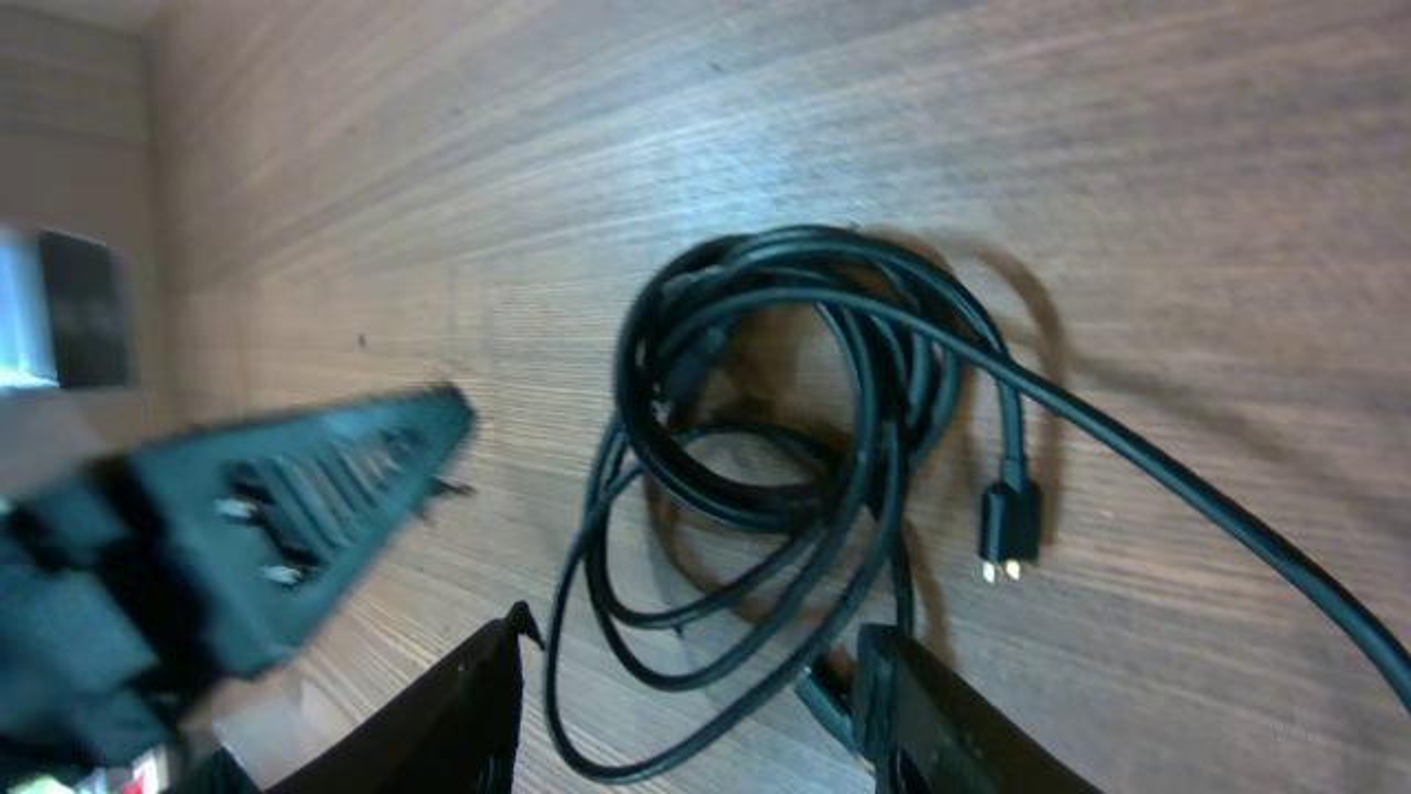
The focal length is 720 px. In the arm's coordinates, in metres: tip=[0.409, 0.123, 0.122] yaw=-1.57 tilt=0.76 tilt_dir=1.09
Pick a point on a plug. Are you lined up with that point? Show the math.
Plug: pixel (1010, 508)
Where the gripper would land if it went straight down: (998, 493)
Gap right in the image ≈ 0.003 m
Gap up in the image ≈ -0.004 m
Image right, in the arm's axes = (cos(yaw), sin(yaw)) = (cos(-1.57), sin(-1.57)) = (0.001, -1.000)
Image up, in the arm's axes = (-sin(yaw), cos(yaw)) = (1.000, 0.001)
Move = gap right * image right + gap up * image up = 0.003 * (0.001, -1.000) + (-0.004) * (1.000, 0.001) = (-0.004, -0.003) m
Goal = tip + move = (0.409, 0.123) + (-0.004, -0.003) = (0.405, 0.120) m
Length of the move = sqrt((-0.004)^2 + (-0.003)^2) = 0.005 m
Lined up (within 0.02 m)? 0.005 < 0.02, so yes
